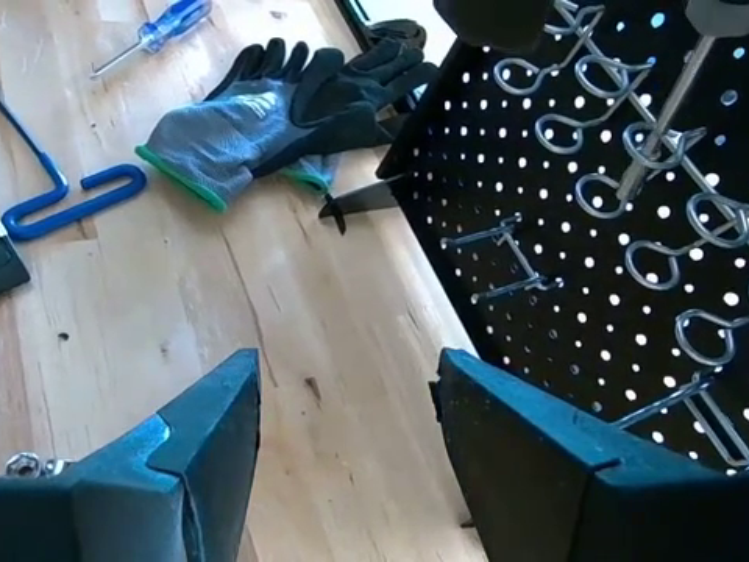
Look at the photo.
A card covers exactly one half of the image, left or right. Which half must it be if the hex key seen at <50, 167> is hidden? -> left
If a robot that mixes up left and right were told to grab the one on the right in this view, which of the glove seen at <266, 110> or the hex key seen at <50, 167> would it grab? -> the hex key
